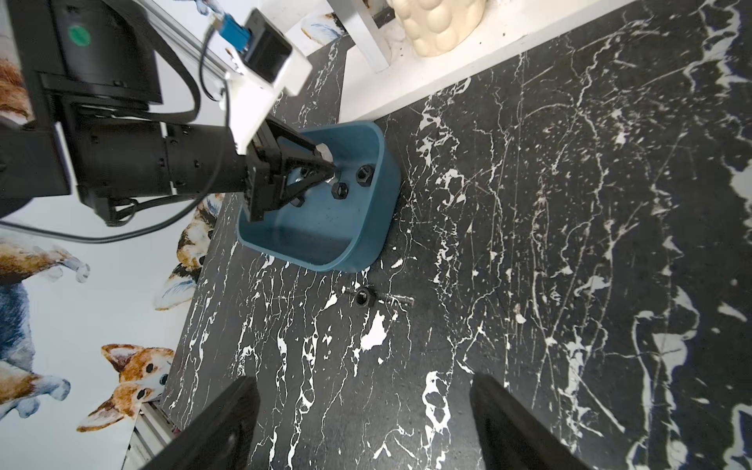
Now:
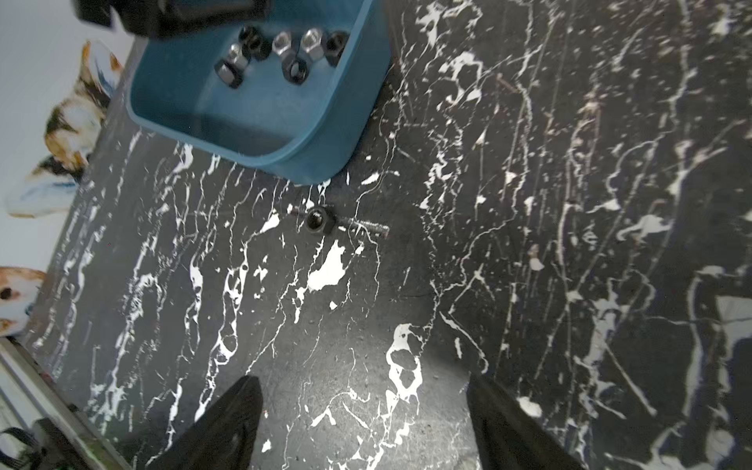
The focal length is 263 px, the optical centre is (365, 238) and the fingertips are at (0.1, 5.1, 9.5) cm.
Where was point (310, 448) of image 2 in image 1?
out of view
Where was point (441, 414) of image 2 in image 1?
[467, 442]
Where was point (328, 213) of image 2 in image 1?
[370, 291]
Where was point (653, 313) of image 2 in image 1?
[609, 350]
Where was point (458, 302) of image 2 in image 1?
[469, 351]
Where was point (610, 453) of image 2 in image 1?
[597, 466]
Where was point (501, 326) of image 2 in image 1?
[501, 369]
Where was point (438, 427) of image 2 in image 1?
[466, 453]
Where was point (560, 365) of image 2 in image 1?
[548, 396]
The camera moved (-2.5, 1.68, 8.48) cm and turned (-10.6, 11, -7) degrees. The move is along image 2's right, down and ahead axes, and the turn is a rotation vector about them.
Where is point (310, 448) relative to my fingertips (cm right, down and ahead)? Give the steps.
Same point in image 1: out of view, so can't triangulate
Estimated depth ≈ 18.4 cm
Right of the camera ≈ -3.9 cm
Down from the camera ≈ 13.7 cm
From the fingertips = (right, down, depth) - fingertips = (-3.9, 13.7, 18.4) - (0.1, 5.1, 9.5) = (-4.0, 8.6, 8.9) cm
Between the fingers? no
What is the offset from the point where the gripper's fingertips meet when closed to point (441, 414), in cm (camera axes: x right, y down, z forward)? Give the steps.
Same point in image 1: (467, 442)
Lens distortion: small
With the camera's turn undone = (467, 442) rotated by (10.6, -11, 7) degrees = (386, 373)
Disparity in x = 386 - 441 = -55 px
Pixels from centre = 386 - 365 = 21 px
Depth = (focal length · move right - pixels from centre · move ahead) / disparity = (263 · (-2.5) - 21 · 8.48) / (-55) = (-657.5 - 178.08) / (-55) = -835.58 / (-55) = 15.2 cm
Right of the camera ≈ 4.4 cm
Down from the camera ≈ 9.5 cm
From the fingertips = (right, down, depth) - fingertips = (4.4, 9.5, 15.2) - (0.1, 5.1, 9.5) = (4.3, 4.4, 5.7) cm
Between the fingers? no
